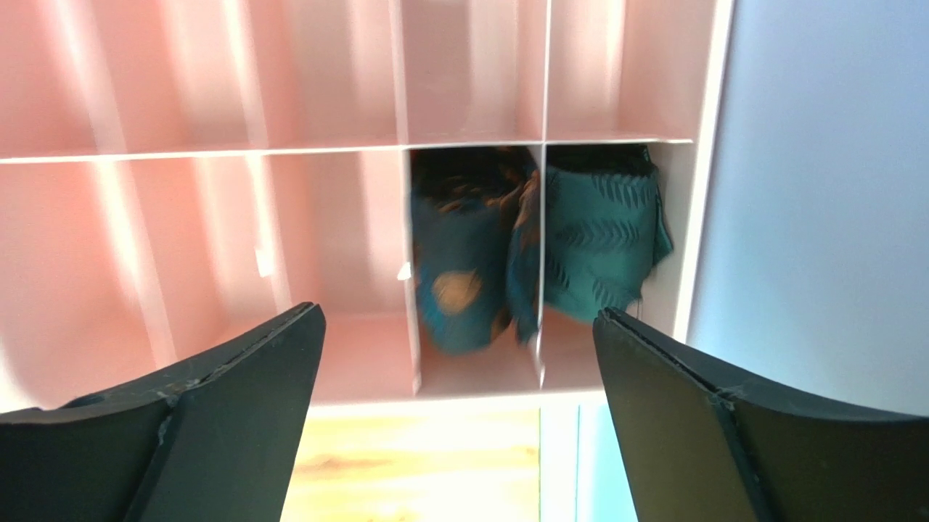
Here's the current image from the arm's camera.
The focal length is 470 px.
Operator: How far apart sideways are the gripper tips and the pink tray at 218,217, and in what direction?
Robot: left by 5.4 inches
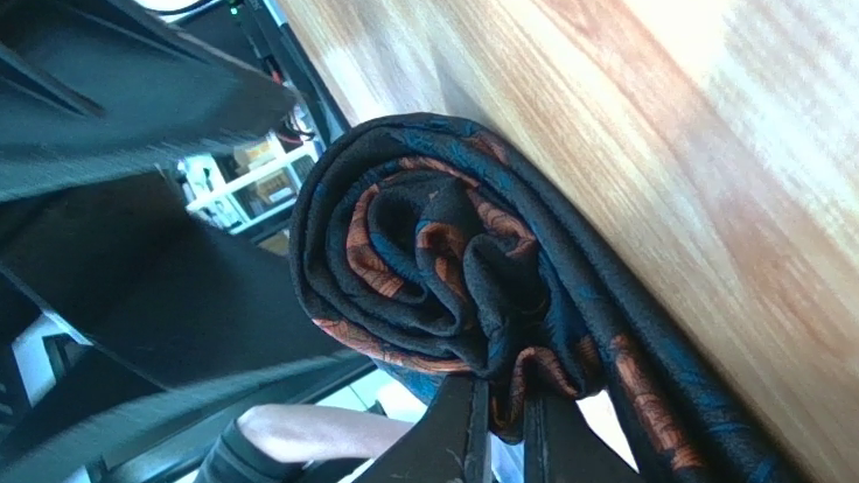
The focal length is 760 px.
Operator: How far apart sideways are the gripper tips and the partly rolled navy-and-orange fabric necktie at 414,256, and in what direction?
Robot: left by 0.7 inches
